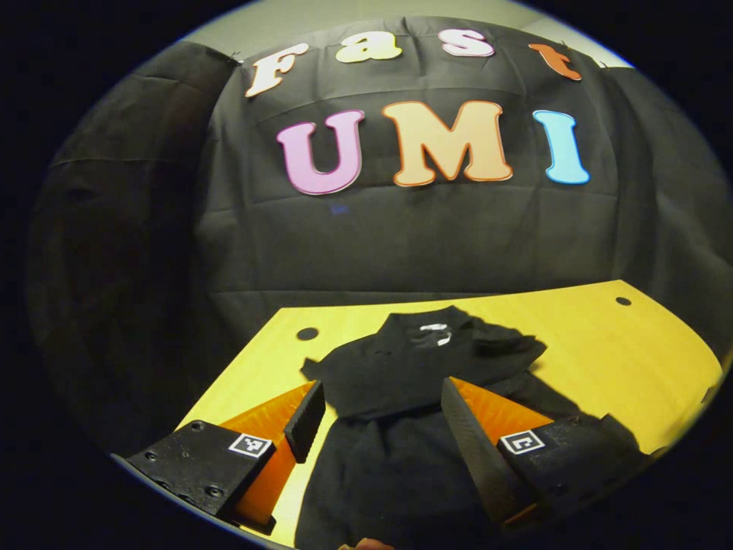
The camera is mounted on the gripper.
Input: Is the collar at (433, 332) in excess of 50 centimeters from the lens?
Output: no
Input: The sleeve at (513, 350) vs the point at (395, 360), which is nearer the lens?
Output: the sleeve at (513, 350)
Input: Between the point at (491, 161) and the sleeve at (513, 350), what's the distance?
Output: about 55.4 centimeters
